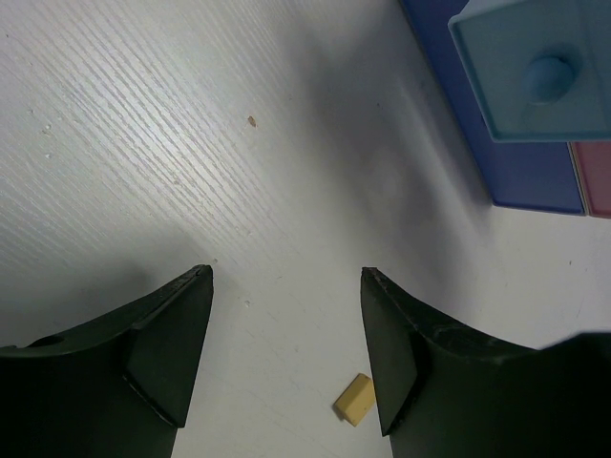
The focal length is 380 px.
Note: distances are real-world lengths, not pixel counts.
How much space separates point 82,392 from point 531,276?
509 millimetres

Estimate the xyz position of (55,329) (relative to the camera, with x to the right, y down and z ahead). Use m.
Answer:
(-0.109, 0.044, 0.167)

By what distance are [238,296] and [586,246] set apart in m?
0.58

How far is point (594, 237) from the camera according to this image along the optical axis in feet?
1.88

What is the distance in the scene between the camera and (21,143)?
5.92 inches

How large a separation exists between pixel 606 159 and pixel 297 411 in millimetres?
279

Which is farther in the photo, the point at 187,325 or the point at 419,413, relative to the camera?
the point at 187,325

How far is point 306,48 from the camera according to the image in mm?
222

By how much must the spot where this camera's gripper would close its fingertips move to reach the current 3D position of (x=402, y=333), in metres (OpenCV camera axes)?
(0.029, 0.007, -0.063)

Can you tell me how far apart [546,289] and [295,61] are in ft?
1.52

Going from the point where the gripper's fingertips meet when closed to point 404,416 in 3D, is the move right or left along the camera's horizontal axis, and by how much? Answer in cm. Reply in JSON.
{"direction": "right", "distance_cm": 3.0}

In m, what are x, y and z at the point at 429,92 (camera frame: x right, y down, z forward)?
(0.102, -0.110, 0.292)

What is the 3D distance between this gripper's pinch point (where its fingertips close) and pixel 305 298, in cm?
10.4

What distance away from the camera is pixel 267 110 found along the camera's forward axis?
213mm

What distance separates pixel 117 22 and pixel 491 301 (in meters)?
0.41

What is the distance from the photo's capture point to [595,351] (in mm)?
35

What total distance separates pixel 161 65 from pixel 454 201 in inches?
10.41

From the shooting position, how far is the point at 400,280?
306 mm

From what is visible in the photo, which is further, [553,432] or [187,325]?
[187,325]

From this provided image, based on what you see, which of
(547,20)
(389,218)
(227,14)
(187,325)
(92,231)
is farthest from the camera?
(389,218)

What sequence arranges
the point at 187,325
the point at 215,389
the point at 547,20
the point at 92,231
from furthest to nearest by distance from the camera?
the point at 215,389 > the point at 92,231 > the point at 547,20 > the point at 187,325

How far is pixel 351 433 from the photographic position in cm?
29.9

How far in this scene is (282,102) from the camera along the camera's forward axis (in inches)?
8.57

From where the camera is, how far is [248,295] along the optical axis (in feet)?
0.73

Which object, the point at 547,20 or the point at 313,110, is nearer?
the point at 547,20

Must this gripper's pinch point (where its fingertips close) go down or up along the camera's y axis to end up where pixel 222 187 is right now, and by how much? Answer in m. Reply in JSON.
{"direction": "up", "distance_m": 0.041}

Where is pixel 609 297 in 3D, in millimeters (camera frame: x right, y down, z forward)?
(563, 117, 670)
